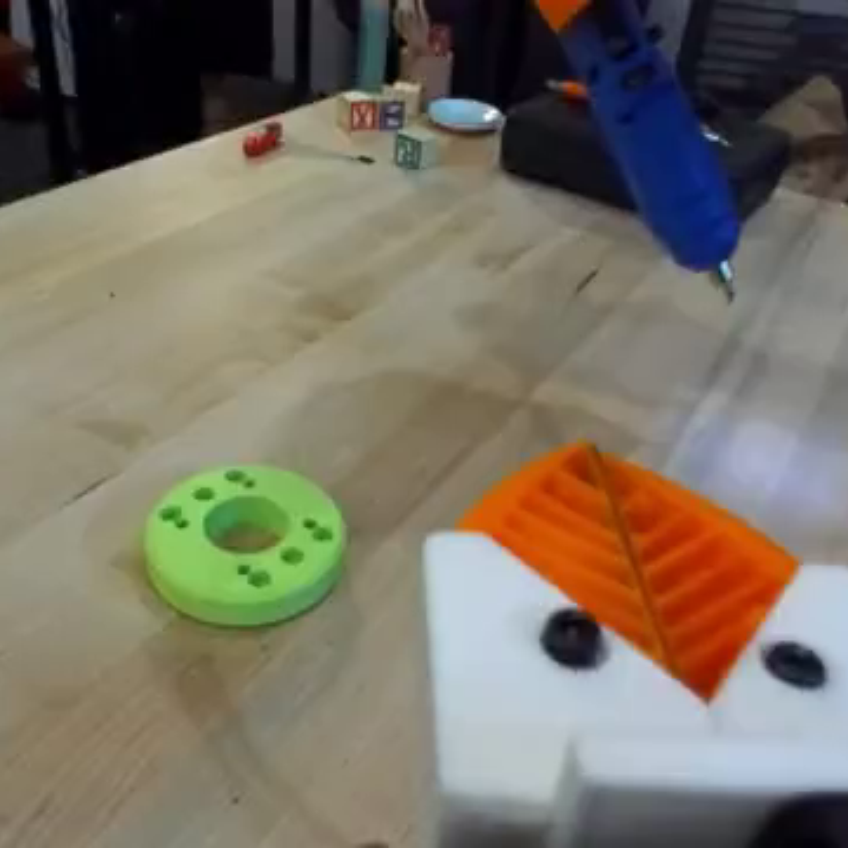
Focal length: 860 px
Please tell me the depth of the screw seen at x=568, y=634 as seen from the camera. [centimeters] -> 11.3 centimeters from the camera.
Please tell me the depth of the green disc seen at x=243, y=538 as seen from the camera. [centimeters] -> 39.9 centimeters from the camera.
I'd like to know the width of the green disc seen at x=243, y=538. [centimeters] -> Something like 8.5 centimeters.
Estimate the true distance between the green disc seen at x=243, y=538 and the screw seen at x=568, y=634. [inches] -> Approximately 11.8 inches.
